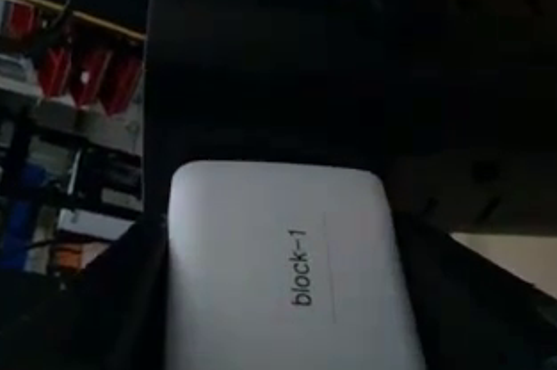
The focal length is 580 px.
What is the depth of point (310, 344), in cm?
7.8
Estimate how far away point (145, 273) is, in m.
0.080
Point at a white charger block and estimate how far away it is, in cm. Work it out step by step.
Pixel: (294, 356)
Endpoints: (168, 307), (410, 307)
Size in pixels = 410 - 168 = 242 px
Real size: about 3.5 cm
Depth = focal length * real size / size in pixels = 580 * 3.5 / 242 = 8.4 cm
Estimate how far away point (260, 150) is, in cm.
10.2
